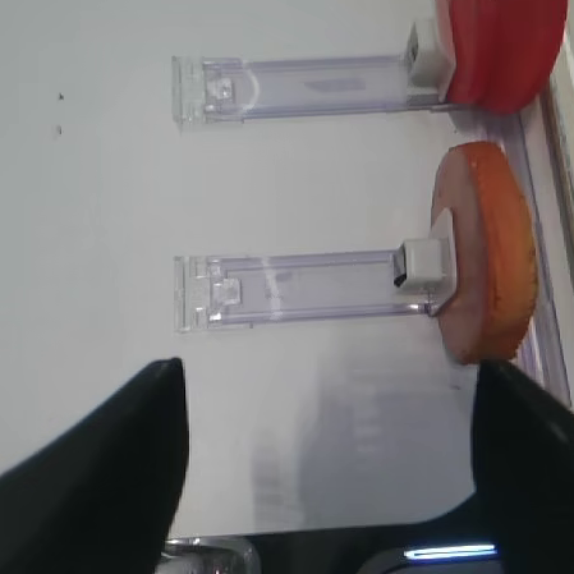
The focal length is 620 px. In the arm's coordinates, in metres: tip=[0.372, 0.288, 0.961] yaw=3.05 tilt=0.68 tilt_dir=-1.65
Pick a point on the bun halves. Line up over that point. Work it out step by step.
Bun halves: pixel (490, 249)
Going straight down, the gripper lands at: (328, 416)
Gap right in the image: about 0.057 m
Gap up in the image: about 0.053 m
Image right, in the arm's axes = (cos(yaw), sin(yaw)) = (cos(3.05), sin(3.05)) = (-0.996, 0.091)
Image up, in the arm's axes = (-sin(yaw), cos(yaw)) = (-0.091, -0.996)
Move = gap right * image right + gap up * image up = 0.057 * (-0.996, 0.091) + 0.053 * (-0.091, -0.996) = (-0.062, -0.048) m
New position = tip + move = (0.372, 0.288) + (-0.062, -0.048) = (0.310, 0.240) m
Distance to move = sqrt((-0.062)^2 + (-0.048)^2) = 0.078 m
Already lined up (within 0.02 m)? 0.078 >= 0.02, so no
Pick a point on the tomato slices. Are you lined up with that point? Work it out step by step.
Tomato slices: pixel (503, 31)
Going straight down, the gripper lands at: (328, 416)
Gap right in the image: about 0.078 m
Gap up in the image: about 0.164 m
Image right, in the arm's axes = (cos(yaw), sin(yaw)) = (cos(3.05), sin(3.05)) = (-0.996, 0.091)
Image up, in the arm's axes = (-sin(yaw), cos(yaw)) = (-0.091, -0.996)
Move = gap right * image right + gap up * image up = 0.078 * (-0.996, 0.091) + 0.164 * (-0.091, -0.996) = (-0.093, -0.156) m
New position = tip + move = (0.372, 0.288) + (-0.093, -0.156) = (0.279, 0.132) m
Distance to move = sqrt((-0.093)^2 + (-0.156)^2) = 0.182 m
Lined up (within 0.02 m)? 0.182 >= 0.02, so no
